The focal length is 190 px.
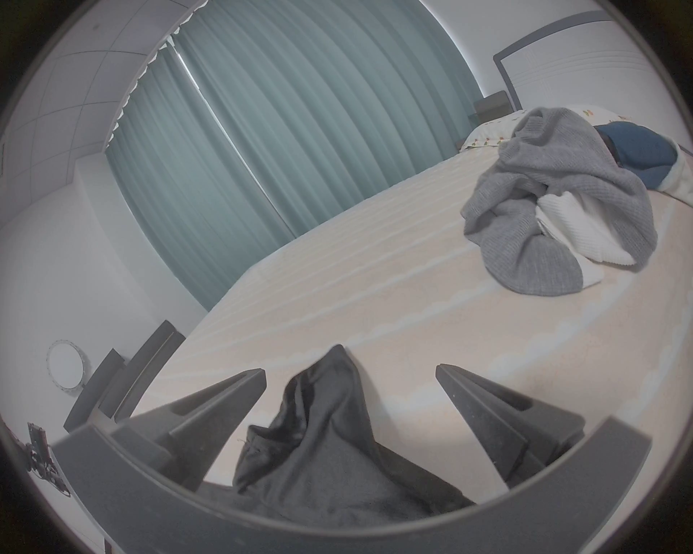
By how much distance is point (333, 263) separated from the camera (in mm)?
421

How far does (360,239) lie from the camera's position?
45.4 centimetres

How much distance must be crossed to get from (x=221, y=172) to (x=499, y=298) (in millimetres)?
1751

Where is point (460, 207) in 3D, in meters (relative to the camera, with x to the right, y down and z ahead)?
(0.215, -0.130, 0.306)

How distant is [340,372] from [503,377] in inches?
4.96

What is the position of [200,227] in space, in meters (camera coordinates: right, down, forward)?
(-1.367, -0.469, 1.451)

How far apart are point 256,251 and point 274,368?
4.979ft

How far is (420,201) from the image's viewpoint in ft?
1.473

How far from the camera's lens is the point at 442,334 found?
14.5cm

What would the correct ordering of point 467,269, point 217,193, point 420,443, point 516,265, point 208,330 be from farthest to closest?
point 217,193, point 208,330, point 467,269, point 516,265, point 420,443

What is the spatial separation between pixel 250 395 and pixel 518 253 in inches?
8.91

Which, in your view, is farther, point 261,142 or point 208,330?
point 261,142

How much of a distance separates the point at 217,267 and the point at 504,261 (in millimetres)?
2140

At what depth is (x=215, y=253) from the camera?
5.244 ft

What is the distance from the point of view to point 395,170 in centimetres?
113.3

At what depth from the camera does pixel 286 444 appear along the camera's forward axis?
11.0 cm

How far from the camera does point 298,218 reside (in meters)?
1.342

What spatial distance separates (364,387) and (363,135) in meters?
1.351

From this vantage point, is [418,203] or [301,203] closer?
[418,203]

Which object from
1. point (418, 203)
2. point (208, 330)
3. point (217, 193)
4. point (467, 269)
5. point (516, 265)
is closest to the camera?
point (516, 265)

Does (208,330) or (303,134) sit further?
(303,134)

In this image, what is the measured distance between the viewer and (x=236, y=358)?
0.980 ft

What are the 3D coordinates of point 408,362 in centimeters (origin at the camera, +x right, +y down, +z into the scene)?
(5.2, 7.1, 14.3)
